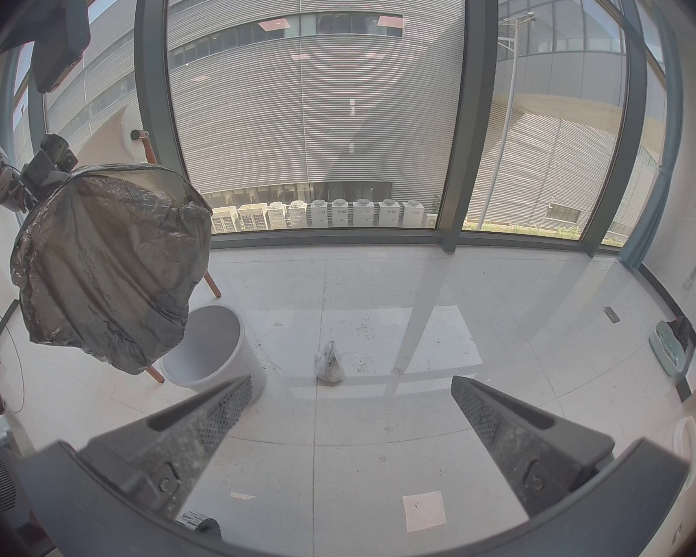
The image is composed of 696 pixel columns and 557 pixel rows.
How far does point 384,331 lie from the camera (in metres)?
0.73

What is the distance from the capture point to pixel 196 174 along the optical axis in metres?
0.94

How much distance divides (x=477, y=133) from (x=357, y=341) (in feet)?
3.25

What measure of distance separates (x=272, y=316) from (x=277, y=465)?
509 millimetres

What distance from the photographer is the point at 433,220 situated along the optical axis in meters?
1.17

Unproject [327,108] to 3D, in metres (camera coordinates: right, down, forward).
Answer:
(-0.096, -0.771, 0.796)

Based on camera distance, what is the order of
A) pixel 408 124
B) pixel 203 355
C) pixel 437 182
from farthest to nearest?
pixel 437 182
pixel 408 124
pixel 203 355

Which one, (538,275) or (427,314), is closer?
(427,314)

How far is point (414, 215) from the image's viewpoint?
45.29 inches

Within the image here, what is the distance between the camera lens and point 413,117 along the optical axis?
0.82 meters

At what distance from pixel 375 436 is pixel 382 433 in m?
0.02

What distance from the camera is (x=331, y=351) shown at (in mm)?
564

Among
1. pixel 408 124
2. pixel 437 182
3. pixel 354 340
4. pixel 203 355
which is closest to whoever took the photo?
pixel 203 355

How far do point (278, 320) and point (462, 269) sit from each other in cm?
90.5

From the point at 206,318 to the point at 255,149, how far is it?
2.782 feet

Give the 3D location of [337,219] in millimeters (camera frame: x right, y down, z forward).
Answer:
(-60, -329, 1157)

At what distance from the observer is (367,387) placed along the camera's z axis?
0.57 m

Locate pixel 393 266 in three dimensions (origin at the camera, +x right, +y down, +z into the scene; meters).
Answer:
(0.223, -0.061, 1.013)

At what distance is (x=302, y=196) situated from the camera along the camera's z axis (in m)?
1.07

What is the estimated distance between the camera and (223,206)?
1.07 m

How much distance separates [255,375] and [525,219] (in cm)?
171.9

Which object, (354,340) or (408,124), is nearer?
(354,340)

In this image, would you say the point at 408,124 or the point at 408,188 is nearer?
the point at 408,124
